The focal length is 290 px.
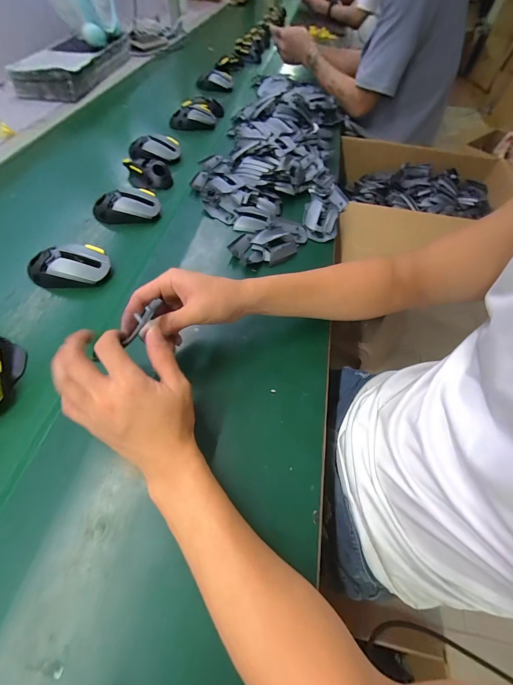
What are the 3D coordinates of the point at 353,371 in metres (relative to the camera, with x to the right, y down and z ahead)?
(0.174, 0.053, 0.515)

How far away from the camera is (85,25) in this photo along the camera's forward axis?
79.3cm

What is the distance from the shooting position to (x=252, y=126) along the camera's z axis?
0.683 metres

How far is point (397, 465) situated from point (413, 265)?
0.765ft

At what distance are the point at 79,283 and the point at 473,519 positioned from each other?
53.8 centimetres

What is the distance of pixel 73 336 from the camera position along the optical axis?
9.98 inches

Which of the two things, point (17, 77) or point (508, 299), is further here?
point (17, 77)

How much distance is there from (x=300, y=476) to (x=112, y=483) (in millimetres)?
194

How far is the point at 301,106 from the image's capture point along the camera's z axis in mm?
732

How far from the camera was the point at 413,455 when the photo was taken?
1.038ft

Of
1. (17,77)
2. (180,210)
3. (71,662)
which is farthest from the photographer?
(17,77)

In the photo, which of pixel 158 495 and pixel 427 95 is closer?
pixel 158 495

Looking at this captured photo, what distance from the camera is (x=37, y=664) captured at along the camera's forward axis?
0.710 feet

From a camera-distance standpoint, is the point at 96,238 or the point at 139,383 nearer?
the point at 139,383

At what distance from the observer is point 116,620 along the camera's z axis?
0.236 metres

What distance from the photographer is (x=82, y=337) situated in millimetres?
258

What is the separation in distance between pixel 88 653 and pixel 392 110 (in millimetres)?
1234

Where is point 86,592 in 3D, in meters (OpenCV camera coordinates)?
(-0.144, 0.211, 0.241)

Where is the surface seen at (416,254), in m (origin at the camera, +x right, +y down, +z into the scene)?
(0.190, -0.104, 0.339)

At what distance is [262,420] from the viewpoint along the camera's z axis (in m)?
0.364

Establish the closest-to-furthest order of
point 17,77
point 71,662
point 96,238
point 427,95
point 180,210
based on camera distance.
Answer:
point 71,662 → point 96,238 → point 180,210 → point 17,77 → point 427,95

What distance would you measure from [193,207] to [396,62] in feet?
2.382

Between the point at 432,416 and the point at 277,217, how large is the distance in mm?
411
